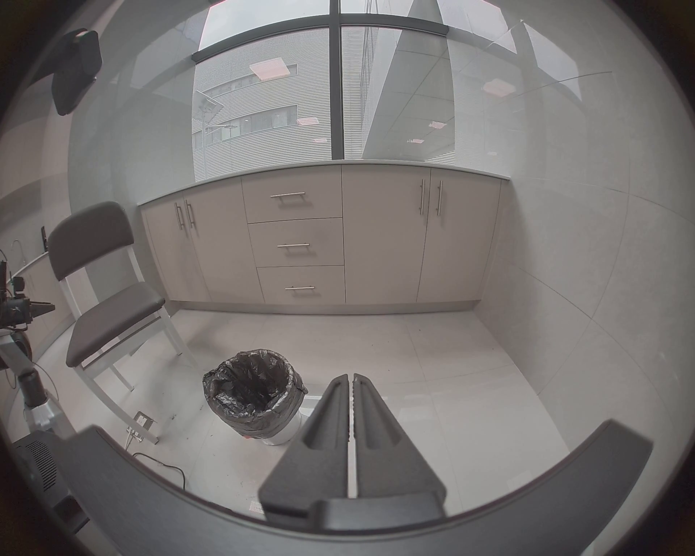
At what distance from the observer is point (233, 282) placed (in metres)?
0.94

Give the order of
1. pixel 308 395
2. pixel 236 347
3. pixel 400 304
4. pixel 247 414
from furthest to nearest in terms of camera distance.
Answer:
1. pixel 400 304
2. pixel 236 347
3. pixel 308 395
4. pixel 247 414

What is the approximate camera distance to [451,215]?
0.76m

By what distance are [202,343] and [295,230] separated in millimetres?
803

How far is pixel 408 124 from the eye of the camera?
3.158ft

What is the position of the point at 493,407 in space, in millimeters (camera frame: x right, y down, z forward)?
(548, 482, 503)

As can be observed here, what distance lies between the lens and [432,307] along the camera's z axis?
104.0cm

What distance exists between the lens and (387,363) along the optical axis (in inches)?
30.01

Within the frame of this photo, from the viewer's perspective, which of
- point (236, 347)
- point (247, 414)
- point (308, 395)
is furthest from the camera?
point (236, 347)

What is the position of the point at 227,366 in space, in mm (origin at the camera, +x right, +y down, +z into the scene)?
(-347, 252, 455)

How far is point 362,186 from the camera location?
721 millimetres

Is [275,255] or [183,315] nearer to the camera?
[275,255]

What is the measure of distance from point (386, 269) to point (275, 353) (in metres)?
0.61

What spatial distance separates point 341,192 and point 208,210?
26.19 inches

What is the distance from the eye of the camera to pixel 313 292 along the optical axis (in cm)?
95.3

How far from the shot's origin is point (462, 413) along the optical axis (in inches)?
20.21

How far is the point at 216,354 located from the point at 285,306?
0.46 m

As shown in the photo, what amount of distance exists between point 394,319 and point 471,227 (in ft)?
2.06

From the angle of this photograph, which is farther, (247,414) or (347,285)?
(347,285)

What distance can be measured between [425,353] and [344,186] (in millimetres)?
815

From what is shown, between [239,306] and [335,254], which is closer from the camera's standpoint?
[335,254]

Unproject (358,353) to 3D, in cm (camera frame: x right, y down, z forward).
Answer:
(5.1, 34.1, 82.0)

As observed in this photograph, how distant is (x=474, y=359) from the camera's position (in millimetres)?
725
